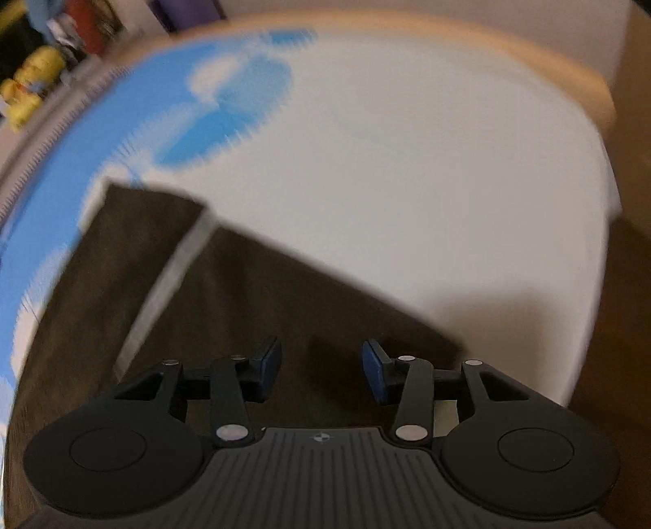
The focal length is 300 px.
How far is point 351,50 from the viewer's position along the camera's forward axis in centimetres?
36.9

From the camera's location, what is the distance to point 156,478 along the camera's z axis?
0.129 ft

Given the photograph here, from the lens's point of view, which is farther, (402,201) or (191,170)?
(191,170)

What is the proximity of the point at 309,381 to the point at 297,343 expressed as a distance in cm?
2.8

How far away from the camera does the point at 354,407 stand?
0.596 ft

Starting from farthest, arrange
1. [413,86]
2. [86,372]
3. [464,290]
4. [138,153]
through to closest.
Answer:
[138,153] → [413,86] → [86,372] → [464,290]

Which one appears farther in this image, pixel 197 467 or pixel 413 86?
pixel 413 86

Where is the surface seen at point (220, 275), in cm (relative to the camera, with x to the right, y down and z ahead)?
(-8.5, 0.2, 24.2)

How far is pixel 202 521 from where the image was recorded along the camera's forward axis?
1.27 inches

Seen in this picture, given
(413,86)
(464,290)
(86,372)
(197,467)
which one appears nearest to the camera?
(197,467)

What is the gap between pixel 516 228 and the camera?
206mm

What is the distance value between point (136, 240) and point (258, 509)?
334mm

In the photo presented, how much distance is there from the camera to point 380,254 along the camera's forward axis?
0.740ft

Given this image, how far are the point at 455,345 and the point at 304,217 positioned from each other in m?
0.160

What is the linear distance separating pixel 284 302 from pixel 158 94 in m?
0.596

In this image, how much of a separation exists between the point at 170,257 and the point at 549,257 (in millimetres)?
338

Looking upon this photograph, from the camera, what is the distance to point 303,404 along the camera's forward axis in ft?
0.622

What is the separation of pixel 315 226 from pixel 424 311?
0.370 ft

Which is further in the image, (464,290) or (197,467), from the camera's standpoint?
(464,290)

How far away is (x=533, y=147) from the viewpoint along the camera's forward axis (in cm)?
23.3

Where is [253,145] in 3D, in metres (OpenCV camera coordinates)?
(-0.080, -0.146, 0.321)

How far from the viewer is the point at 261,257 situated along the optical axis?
241 millimetres

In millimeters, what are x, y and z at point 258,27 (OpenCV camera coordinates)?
(-140, -531, 486)
